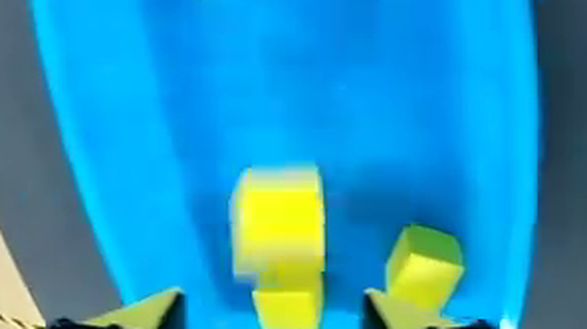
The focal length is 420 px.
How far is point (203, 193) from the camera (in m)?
0.225
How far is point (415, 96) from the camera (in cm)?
18.5
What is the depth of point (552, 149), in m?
0.177
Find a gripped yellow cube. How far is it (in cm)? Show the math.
Position in the image: (276, 207)
Opposite edges: (275, 172), (279, 263)
Size in pixels = √((279 − 275)² + (263 − 172)²) = 91 px
True size ≈ 4.5 cm
Depth = focal length × true size / size in pixels = 420 × 4.5 / 91 = 20.8 cm
